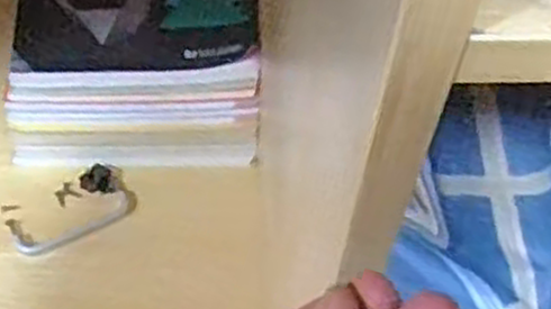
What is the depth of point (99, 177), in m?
0.76
